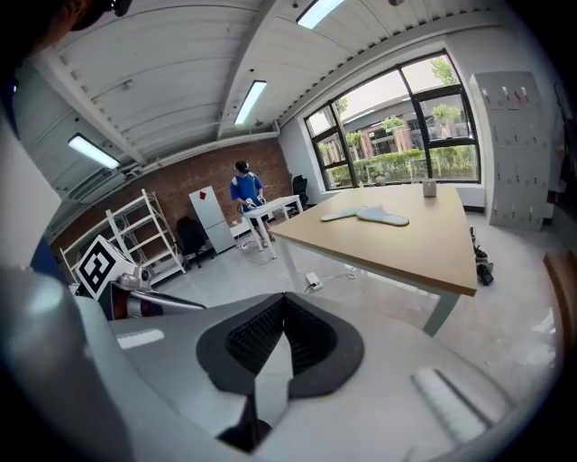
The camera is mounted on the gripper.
[INFO] pixel (339, 116)/pixel (243, 281) closer to camera: pixel (243, 281)
[INFO] dist pixel (189, 223) to pixel (334, 135): 12.7 feet
[INFO] camera depth of pixel (189, 223): 8.7 feet
[INFO] pixel (212, 115) depth: 6.7 feet
[INFO] 3D distance between pixel (212, 115) and pixel (208, 207): 6.1 feet
[INFO] viewer distance to pixel (208, 207): 8.5 feet
[INFO] pixel (334, 135) distance from lens: 9.1 feet
[INFO] estimated depth of pixel (172, 159): 7.4 feet
